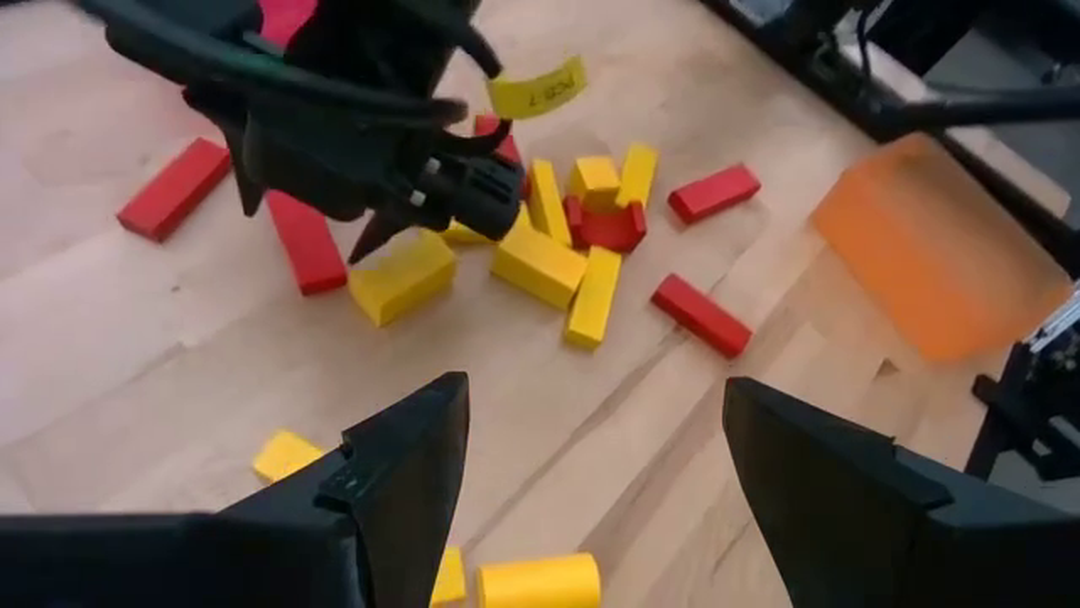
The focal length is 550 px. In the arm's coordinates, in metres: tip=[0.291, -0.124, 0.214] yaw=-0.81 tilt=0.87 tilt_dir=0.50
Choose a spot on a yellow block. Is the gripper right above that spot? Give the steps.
Yellow block: pixel (395, 286)
Going straight down, the gripper lands at: (444, 525)
Error right in the picture ≈ -0.045 m
Error up in the picture ≈ 0.131 m
Picture right, in the arm's axes = (cos(yaw), sin(yaw)) = (cos(-0.81), sin(-0.81)) = (0.689, -0.724)
Picture up, in the arm's axes = (-sin(yaw), cos(yaw)) = (0.724, 0.689)
Move = error right × picture right + error up × picture up = -0.045 × (0.689, -0.724) + 0.131 × (0.724, 0.689) = (0.064, 0.123) m
New position = tip + move = (0.291, -0.124) + (0.064, 0.123) = (0.355, -0.001) m
Distance to move = √(0.064² + 0.123²) = 0.139 m
Lined up (within 0.02 m)? 0.139 ≥ 0.02, so no
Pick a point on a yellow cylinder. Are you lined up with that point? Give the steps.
Yellow cylinder: pixel (549, 583)
Going straight down, the gripper lands at: (444, 525)
Error right in the picture ≈ 0.052 m
Error up in the picture ≈ -0.028 m
Picture right, in the arm's axes = (cos(yaw), sin(yaw)) = (cos(-0.81), sin(-0.81)) = (0.689, -0.724)
Picture up, in the arm's axes = (-sin(yaw), cos(yaw)) = (0.724, 0.689)
Move = error right × picture right + error up × picture up = 0.052 × (0.689, -0.724) + (-0.028) × (0.724, 0.689) = (0.016, -0.057) m
New position = tip + move = (0.291, -0.124) + (0.016, -0.057) = (0.307, -0.181) m
Distance to move = √(0.016² + (-0.057)²) = 0.059 m
Lined up (within 0.02 m)? 0.059 ≥ 0.02, so no
